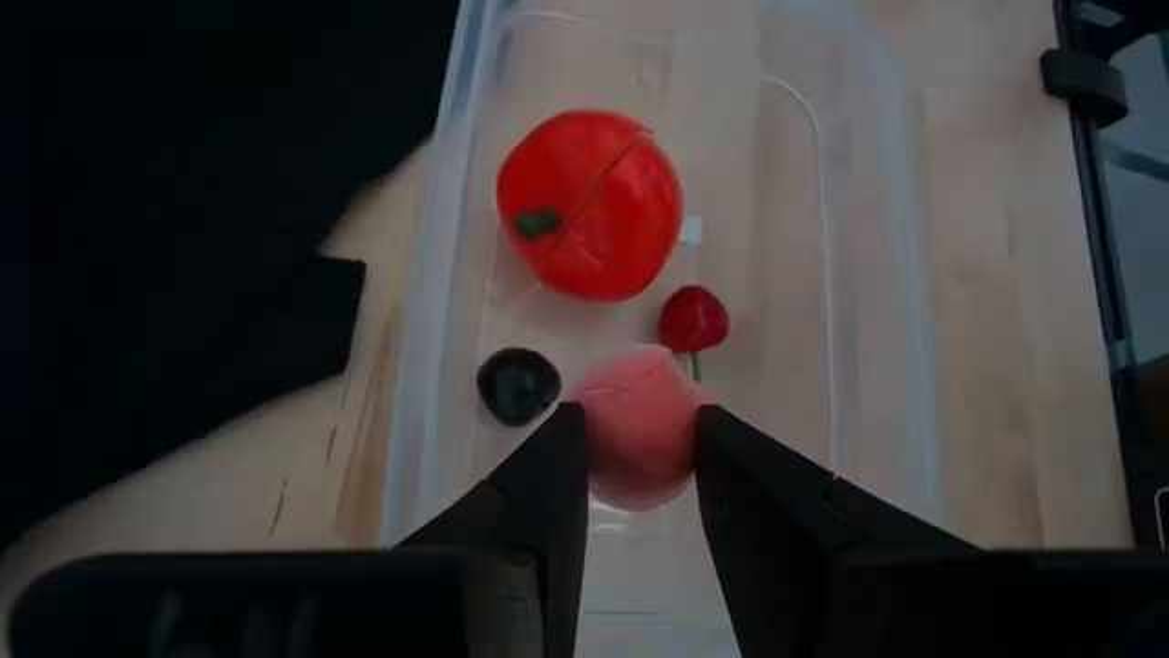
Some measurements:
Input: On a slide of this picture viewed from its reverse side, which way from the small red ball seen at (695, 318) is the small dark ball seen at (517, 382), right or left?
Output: right
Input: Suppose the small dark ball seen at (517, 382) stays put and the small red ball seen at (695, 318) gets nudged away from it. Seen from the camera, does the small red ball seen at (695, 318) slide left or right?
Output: right
